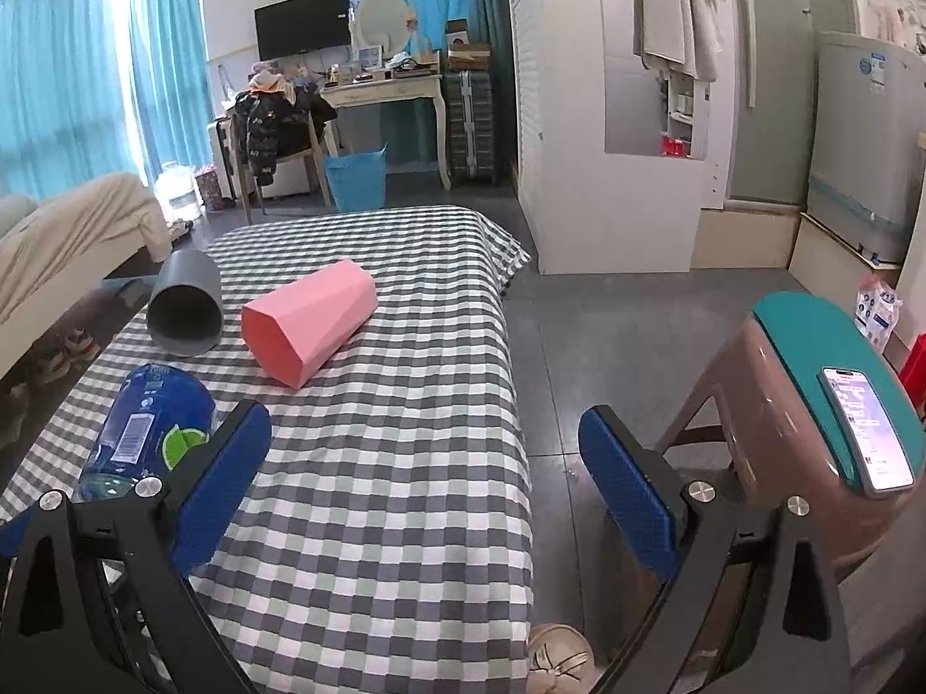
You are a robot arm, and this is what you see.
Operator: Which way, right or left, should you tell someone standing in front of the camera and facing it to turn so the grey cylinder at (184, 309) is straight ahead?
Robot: Right
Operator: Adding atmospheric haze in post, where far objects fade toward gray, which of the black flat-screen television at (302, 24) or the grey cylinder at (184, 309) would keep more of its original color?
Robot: The grey cylinder
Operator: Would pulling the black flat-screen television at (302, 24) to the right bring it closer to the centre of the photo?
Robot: Yes
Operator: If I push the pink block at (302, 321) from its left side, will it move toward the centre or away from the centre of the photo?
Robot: Toward the centre
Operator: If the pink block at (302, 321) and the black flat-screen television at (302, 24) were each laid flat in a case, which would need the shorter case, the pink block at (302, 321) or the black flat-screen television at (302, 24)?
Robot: The pink block
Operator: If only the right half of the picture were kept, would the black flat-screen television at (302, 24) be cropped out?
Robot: Yes
